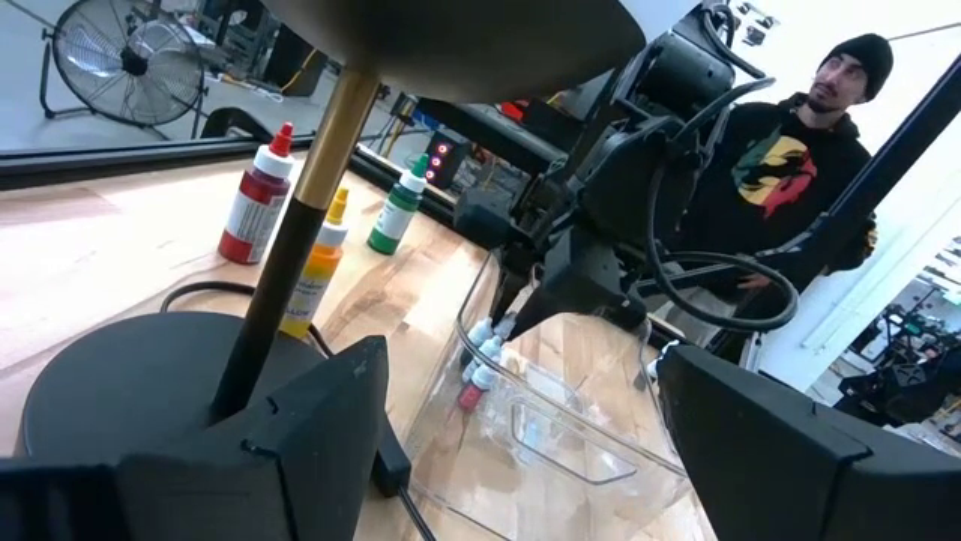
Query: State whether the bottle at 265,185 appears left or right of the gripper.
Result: left
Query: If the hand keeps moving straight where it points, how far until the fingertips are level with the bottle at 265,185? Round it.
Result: 12 inches
